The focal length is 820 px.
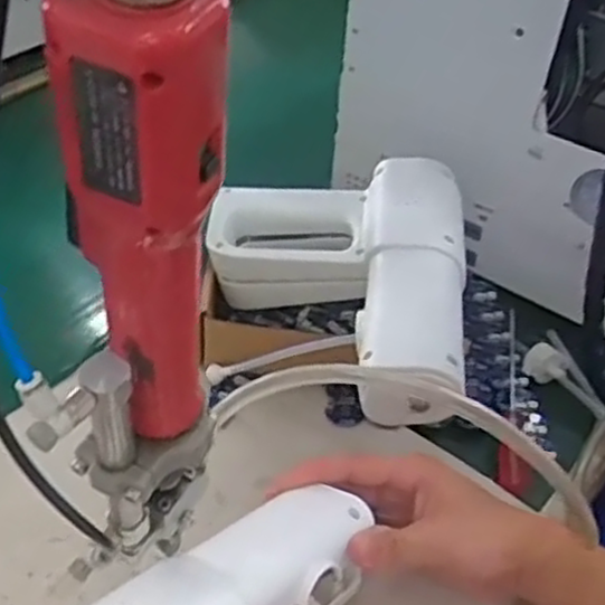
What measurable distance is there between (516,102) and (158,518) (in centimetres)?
42.5

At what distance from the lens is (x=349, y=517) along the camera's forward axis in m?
0.44

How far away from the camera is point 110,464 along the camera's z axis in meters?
0.29

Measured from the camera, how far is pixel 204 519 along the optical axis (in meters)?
0.51

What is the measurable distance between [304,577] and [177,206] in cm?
24.9

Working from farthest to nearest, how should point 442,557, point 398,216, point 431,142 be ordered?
point 431,142
point 398,216
point 442,557

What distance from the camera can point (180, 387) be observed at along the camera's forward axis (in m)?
0.29

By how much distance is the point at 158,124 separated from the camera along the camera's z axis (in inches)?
7.79

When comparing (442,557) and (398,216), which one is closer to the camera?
(442,557)

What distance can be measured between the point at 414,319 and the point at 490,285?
0.701 ft

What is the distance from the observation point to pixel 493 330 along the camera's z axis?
659 millimetres

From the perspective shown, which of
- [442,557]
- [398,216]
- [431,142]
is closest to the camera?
[442,557]

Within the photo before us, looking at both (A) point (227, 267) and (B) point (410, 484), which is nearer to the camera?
(B) point (410, 484)

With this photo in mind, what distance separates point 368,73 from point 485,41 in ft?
0.34

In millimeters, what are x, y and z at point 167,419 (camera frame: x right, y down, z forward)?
(-49, 43, 292)

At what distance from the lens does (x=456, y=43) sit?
0.62m

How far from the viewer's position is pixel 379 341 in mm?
499

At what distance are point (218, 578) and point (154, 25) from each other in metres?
0.27

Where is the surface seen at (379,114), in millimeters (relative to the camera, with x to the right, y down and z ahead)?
(62, -152, 694)

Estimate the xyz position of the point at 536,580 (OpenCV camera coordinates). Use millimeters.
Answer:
(131, 157, 453)

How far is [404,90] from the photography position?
66.8 centimetres

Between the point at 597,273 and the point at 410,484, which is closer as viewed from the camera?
the point at 410,484

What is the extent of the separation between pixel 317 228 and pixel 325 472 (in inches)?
8.65
